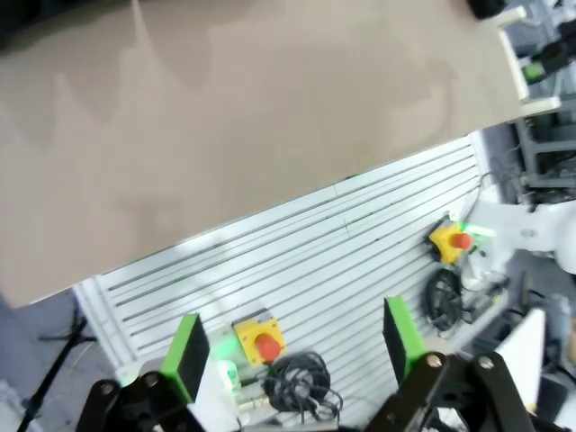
Measured from the camera, the closer of the point at 285,159 and the white slatted panel at 342,261 is the point at 285,159.
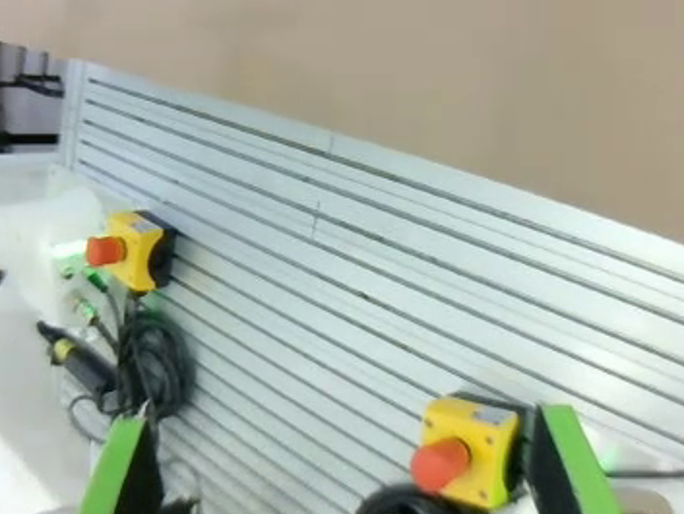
Measured from the camera, the closer of the slatted metal panel at 489,311 and the point at 518,16 is the point at 518,16.
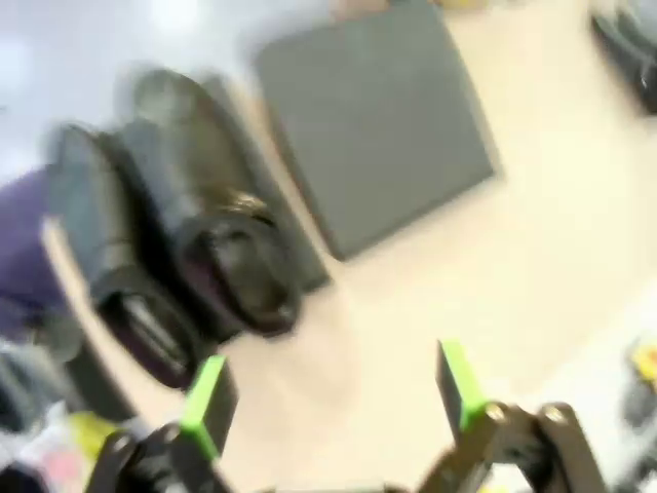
Measured from the camera, the closer of the bare panel at 375,123 and the point at 99,181 is the point at 99,181.
